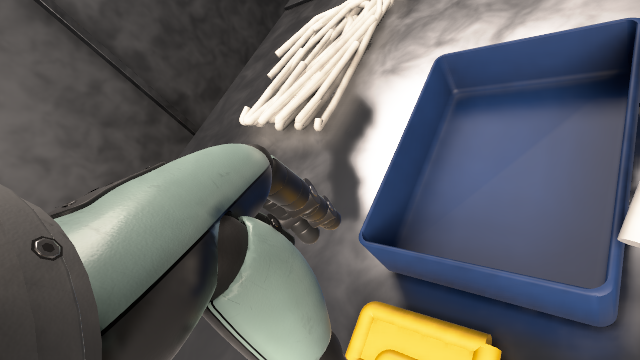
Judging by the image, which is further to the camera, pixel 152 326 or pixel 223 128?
pixel 223 128

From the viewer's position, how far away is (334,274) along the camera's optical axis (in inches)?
13.51

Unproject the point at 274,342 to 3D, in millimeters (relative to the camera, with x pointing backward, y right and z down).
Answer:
(-91, -12, 42)

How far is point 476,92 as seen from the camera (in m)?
0.373

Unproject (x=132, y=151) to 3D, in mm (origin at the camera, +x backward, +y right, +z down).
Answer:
(-993, -530, -81)

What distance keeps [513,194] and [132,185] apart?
0.936ft

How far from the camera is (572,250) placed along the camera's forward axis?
0.238 metres

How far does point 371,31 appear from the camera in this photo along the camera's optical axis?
57.2cm

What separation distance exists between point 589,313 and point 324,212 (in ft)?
0.522

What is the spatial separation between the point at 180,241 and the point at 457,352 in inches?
8.86

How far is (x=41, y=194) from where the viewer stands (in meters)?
0.851

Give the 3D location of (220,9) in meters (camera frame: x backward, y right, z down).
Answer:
(-1.166, -0.330, -0.566)

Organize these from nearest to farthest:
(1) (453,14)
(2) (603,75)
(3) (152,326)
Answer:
(3) (152,326)
(2) (603,75)
(1) (453,14)

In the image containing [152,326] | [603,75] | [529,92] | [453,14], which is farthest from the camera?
[453,14]

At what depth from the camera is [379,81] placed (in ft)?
1.625

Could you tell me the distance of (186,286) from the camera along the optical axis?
0.069 meters

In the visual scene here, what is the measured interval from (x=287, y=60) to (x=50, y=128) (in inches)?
24.74

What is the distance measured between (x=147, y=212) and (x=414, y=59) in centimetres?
47.1

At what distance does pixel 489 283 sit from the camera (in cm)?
22.6

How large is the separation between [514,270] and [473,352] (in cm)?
6.6

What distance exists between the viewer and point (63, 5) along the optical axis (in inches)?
33.92

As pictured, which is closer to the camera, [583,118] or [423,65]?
[583,118]
